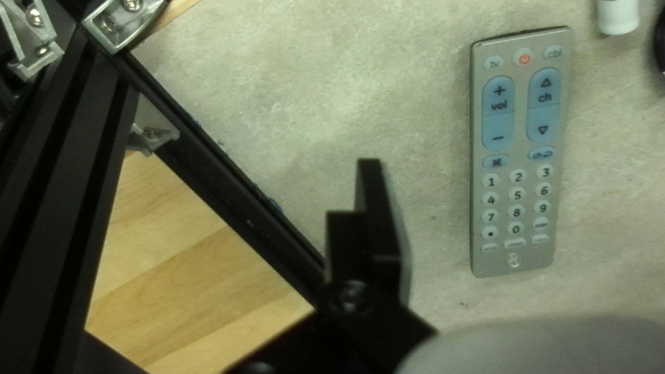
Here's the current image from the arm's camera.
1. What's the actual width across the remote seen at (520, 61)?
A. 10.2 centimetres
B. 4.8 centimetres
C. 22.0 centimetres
B.
